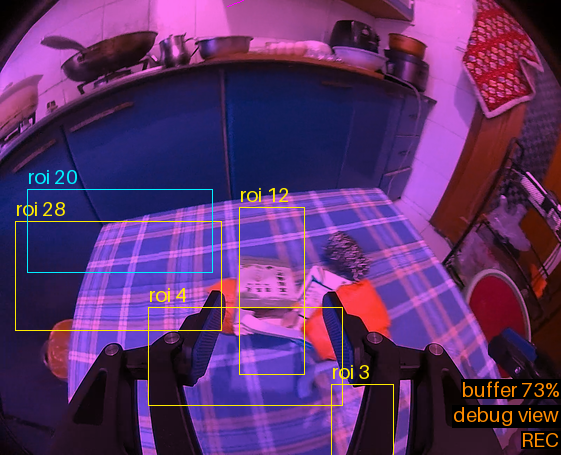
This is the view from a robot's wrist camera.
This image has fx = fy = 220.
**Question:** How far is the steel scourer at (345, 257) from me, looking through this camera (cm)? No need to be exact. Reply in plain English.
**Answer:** The steel scourer at (345, 257) is at a depth of 25 centimetres.

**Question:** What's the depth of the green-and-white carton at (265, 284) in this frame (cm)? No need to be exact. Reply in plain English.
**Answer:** The green-and-white carton at (265, 284) is at a depth of 20 centimetres.

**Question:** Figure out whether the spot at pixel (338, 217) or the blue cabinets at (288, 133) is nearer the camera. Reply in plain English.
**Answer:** From the camera's viewpoint, the closer of the blue cabinets at (288, 133) and the spot at pixel (338, 217) is the spot at pixel (338, 217).

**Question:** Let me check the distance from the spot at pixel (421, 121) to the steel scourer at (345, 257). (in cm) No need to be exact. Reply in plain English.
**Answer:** The Euclidean distance from the spot at pixel (421, 121) to the steel scourer at (345, 257) measures 125 centimetres.

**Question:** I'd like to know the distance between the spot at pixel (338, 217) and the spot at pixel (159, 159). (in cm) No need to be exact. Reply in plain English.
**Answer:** Taking depth into account, the spot at pixel (338, 217) and the spot at pixel (159, 159) are 41 centimetres apart.

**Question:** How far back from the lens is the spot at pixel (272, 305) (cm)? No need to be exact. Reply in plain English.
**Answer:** Along the camera's viewing axis, the spot at pixel (272, 305) is 18 centimetres out.

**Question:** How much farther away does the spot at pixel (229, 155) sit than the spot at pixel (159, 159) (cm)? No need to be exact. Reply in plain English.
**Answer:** Compared with the spot at pixel (159, 159), the spot at pixel (229, 155) is farther from the lens by 10 centimetres.

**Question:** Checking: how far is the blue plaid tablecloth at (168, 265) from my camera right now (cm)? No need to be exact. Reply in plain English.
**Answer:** The camera is separated from the blue plaid tablecloth at (168, 265) by 27 centimetres.

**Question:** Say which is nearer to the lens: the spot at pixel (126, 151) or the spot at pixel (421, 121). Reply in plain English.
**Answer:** Of the two, the spot at pixel (126, 151) and the spot at pixel (421, 121), the one nearest the camera is the spot at pixel (126, 151).

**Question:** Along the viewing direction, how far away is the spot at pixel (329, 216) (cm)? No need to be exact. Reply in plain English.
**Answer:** The depth of the spot at pixel (329, 216) is 35 centimetres.

